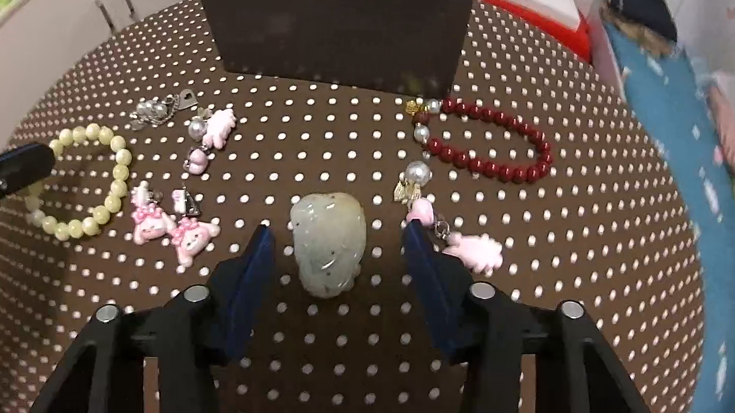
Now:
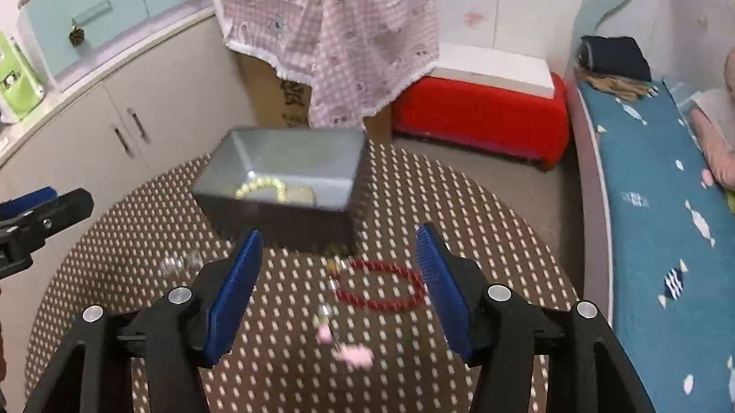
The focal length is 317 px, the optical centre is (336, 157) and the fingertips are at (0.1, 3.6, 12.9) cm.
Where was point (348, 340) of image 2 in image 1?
[454, 219]
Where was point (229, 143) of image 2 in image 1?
out of view
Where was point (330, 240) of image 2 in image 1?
[410, 72]
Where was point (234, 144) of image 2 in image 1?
out of view
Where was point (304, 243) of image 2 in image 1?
[365, 75]
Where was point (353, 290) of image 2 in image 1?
[451, 143]
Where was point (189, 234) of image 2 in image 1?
[179, 73]
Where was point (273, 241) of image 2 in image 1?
[313, 72]
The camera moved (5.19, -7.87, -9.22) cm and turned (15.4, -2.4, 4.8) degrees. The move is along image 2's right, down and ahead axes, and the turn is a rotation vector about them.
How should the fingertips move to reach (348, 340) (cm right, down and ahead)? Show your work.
In image 1: (454, 219)
Lens distortion: significant, but it mostly cancels in the depth
With the camera's turn undone = (454, 219) rotated by (-15.4, 2.4, -4.8) degrees = (490, 304)
Shift in x = 490 − 348 = 142 px
Pixels from centre = 490 − 336 = 154 px
Depth = (focal length × move right − pixels from centre × move ahead) ÷ shift = (317 × 5.19 − 154 × (-9.22)) ÷ 142 = (1645.23 − (-1419.88)) ÷ 142 = 3065.11 ÷ 142 = 21.6 cm
Right of the camera ≈ 0.9 cm
Down from the camera ≈ 14.2 cm
From the fingertips = (right, down, depth) − fingertips = (0.9, 14.2, 21.6) − (0.1, 3.6, 12.9) = (0.8, 10.6, 8.7) cm
If I closed now, would that point be between the fingertips? no
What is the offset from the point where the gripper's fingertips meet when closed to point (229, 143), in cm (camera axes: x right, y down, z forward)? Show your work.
In image 1: out of view, so can't triangulate
Depth by eye ≈ 30.5 cm
Right of the camera ≈ -10.7 cm
Down from the camera ≈ -1.4 cm
From the fingertips = (right, down, depth) − fingertips = (-10.7, -1.4, 30.5) − (0.1, 3.6, 12.9) = (-10.8, -5.0, 17.6) cm
If I closed now, would that point be between the fingertips? no
